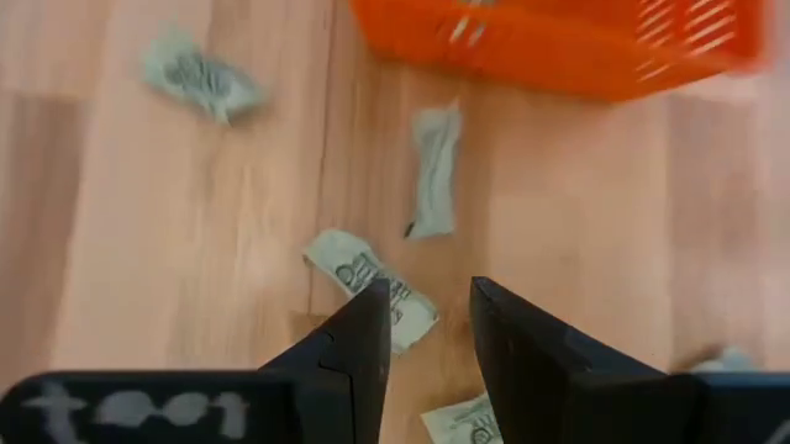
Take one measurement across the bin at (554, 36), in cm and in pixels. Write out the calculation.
Real size ≈ 14.3 cm
Opposite edges: (375, 51), (763, 51)
Size in pixels = 763 - 375 = 388 px
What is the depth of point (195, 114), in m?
0.172
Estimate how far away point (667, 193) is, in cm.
18.9
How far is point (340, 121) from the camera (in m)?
0.178
